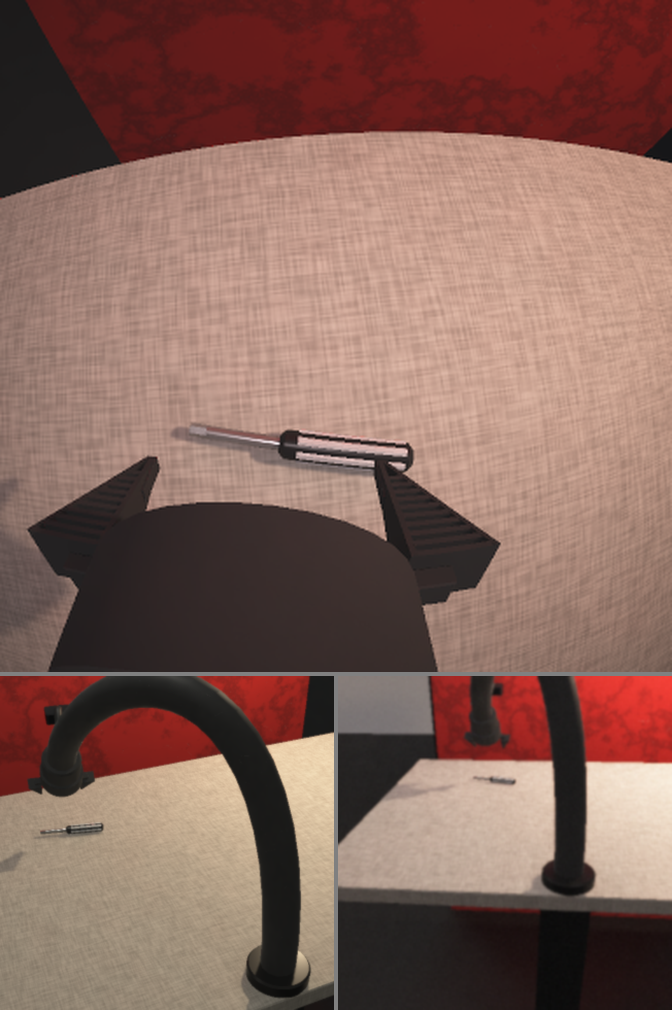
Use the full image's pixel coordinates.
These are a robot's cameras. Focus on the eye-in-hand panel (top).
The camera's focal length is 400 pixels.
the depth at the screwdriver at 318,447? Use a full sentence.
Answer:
The camera sees the screwdriver at 318,447 at a depth of 207mm.
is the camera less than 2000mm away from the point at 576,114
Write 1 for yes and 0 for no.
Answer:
1
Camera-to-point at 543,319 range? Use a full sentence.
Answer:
The camera sees the point at 543,319 at a depth of 255mm.
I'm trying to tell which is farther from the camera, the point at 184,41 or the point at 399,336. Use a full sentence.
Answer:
Of the point at 184,41 and the point at 399,336, the more distant from the viewpoint is the point at 184,41.
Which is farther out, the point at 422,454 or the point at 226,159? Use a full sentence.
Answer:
In this photo, of the point at 422,454 and the point at 226,159, the more distant one is the point at 226,159.
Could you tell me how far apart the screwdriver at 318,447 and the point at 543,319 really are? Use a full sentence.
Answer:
The 3D distance between the screwdriver at 318,447 and the point at 543,319 comes to 177mm.
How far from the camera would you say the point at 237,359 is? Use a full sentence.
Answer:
The depth of the point at 237,359 is 233mm.
